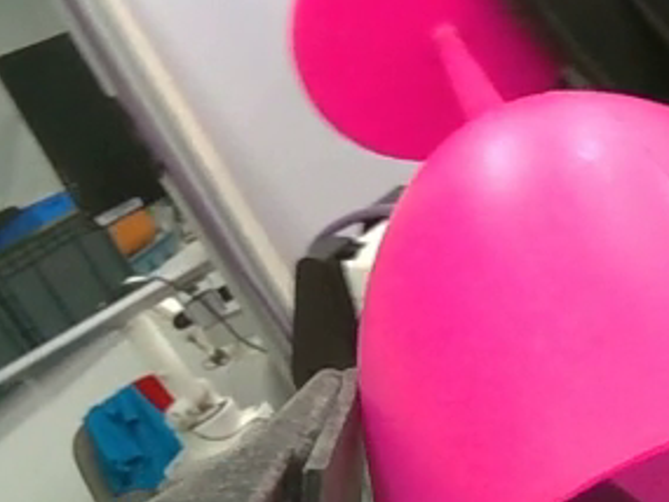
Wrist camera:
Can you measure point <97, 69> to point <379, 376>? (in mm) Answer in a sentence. The Euclidean distance from point <97, 69> to point <379, 376> measures 796 millimeters.
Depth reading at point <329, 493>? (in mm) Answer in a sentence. The photo places point <329, 493> at a depth of 102 millimeters.
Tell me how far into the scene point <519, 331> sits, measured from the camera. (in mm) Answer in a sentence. From the lens, point <519, 331> is about 95 millimeters away.
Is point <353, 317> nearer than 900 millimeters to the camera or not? yep
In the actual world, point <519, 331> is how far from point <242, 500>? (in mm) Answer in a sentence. The distance of point <519, 331> from point <242, 500> is about 33 millimeters.
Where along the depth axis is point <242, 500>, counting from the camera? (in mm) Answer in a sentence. From the viewpoint of this photo, point <242, 500> is 88 millimeters away.
